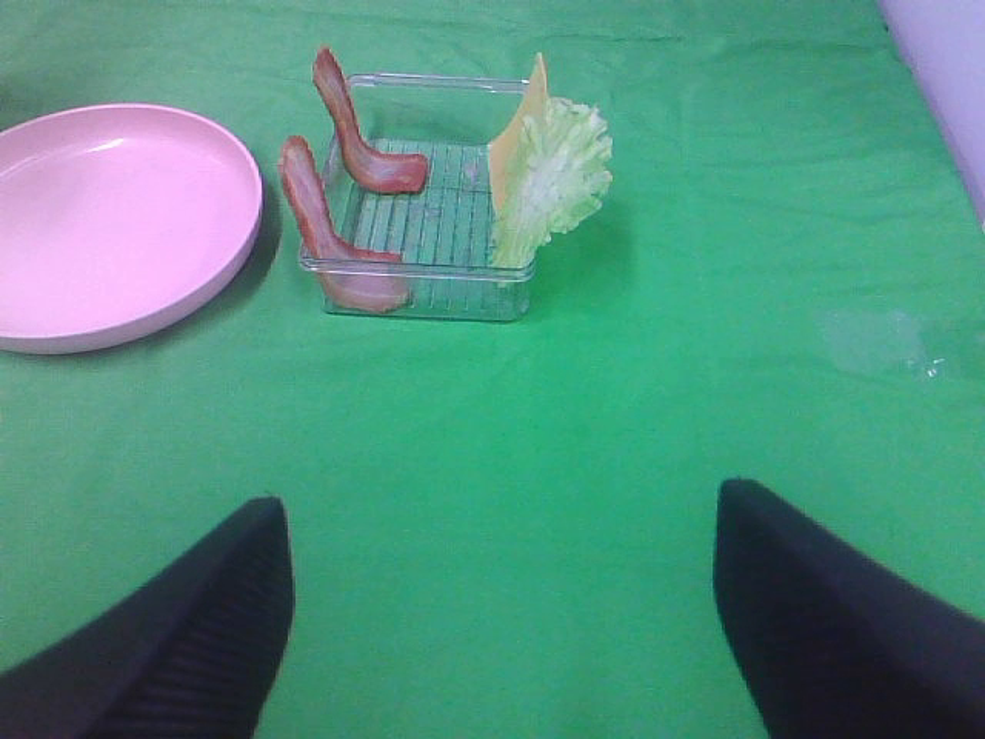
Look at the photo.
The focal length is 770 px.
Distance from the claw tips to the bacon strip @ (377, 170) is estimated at 17.5 inches.
